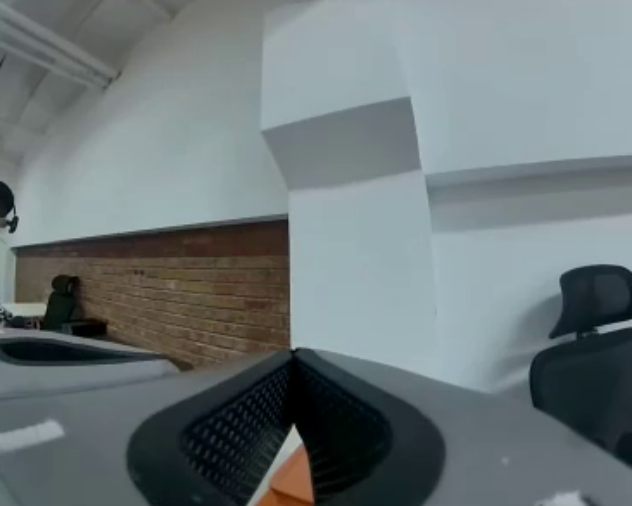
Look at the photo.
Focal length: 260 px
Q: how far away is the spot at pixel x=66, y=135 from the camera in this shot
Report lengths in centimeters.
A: ~193.8 cm
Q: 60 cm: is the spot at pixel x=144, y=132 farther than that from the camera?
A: yep
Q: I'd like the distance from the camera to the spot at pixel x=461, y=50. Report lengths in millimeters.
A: ~644 mm
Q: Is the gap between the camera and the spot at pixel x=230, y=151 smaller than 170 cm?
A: yep
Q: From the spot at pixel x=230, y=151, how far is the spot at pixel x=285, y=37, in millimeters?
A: ~498 mm
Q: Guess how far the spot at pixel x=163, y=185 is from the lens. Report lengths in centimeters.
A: ~114.3 cm
